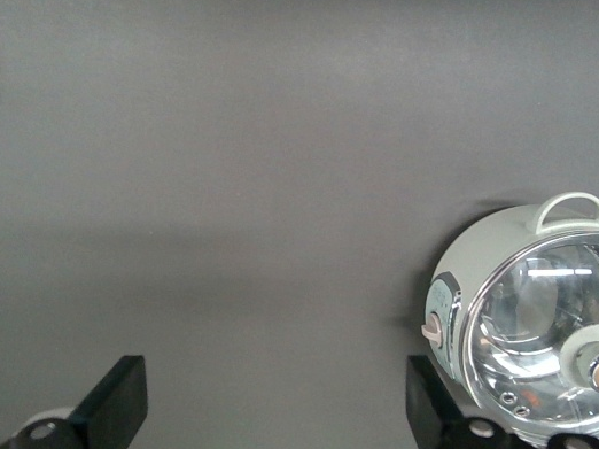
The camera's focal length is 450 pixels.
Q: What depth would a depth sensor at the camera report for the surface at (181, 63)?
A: 0.518 m
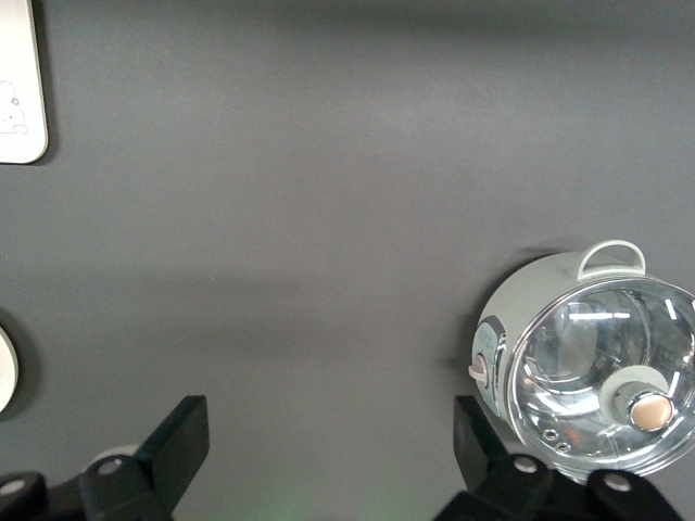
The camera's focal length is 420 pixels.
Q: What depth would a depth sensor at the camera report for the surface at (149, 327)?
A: 0.583 m
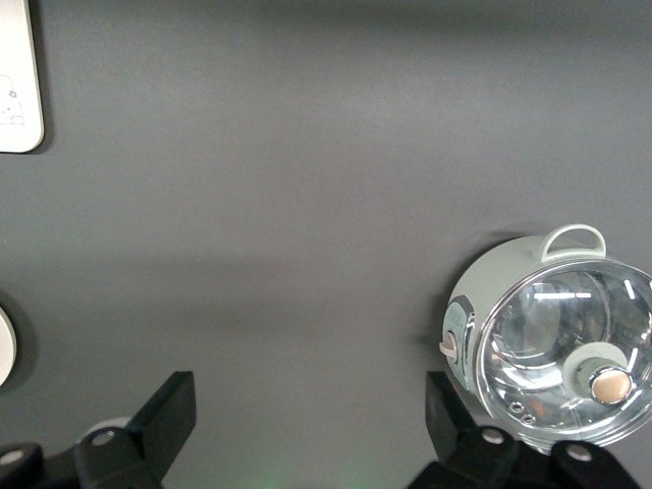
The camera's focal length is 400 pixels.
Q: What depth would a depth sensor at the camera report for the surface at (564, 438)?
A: 0.483 m
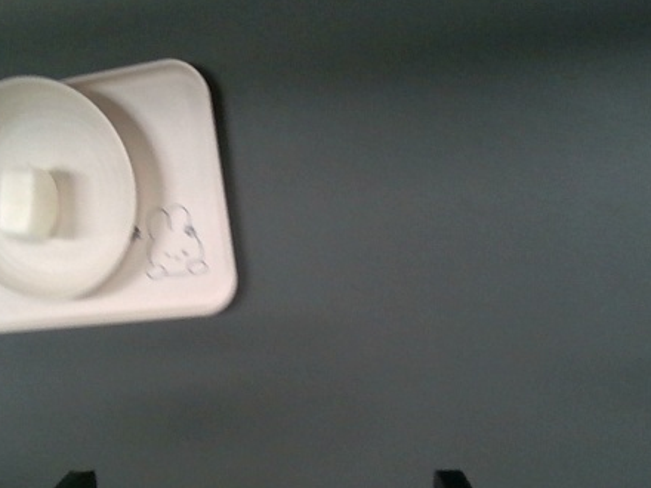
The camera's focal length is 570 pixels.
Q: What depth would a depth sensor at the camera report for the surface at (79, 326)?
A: 0.526 m
